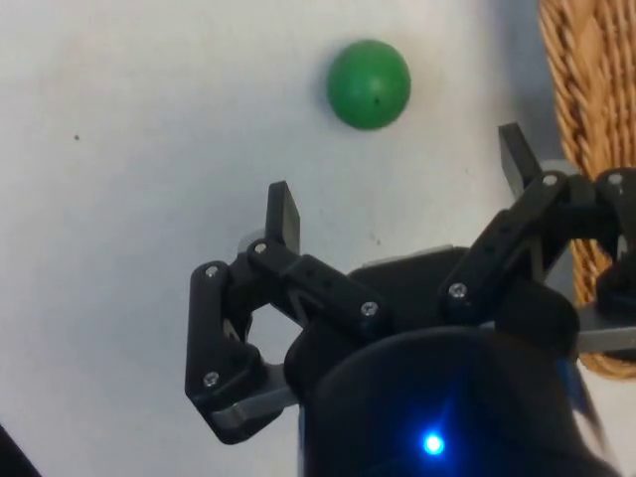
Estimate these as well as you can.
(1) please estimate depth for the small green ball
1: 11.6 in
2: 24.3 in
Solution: 1
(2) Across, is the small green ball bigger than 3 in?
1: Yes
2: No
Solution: 2
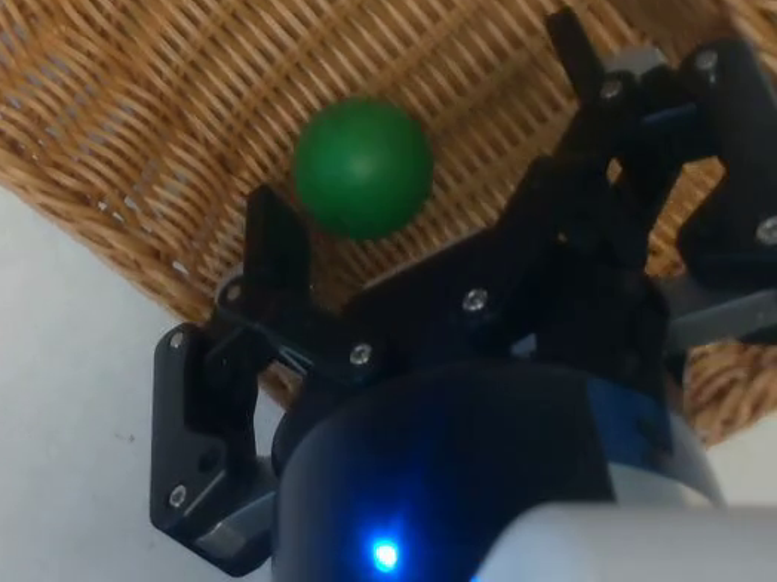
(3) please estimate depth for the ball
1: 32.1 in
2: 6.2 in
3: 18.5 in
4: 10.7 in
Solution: 4
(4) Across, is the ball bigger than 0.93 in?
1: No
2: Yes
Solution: 2
